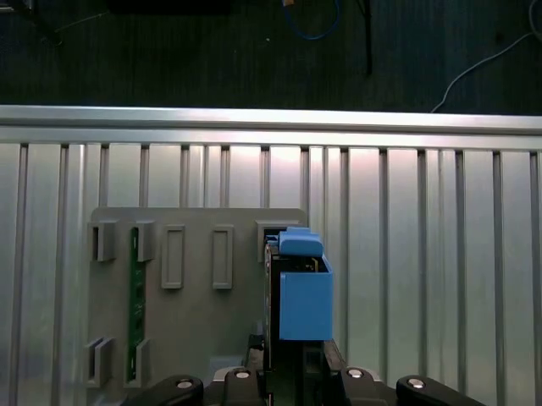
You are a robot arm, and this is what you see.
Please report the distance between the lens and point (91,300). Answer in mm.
around 314 millimeters
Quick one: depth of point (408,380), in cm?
around 10.4 centimeters
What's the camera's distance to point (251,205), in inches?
around 13.0 inches
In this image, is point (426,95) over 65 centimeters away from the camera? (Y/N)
Y
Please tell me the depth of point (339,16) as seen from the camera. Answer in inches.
around 46.9 inches
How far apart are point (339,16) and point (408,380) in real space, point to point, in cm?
around 133.0 centimeters
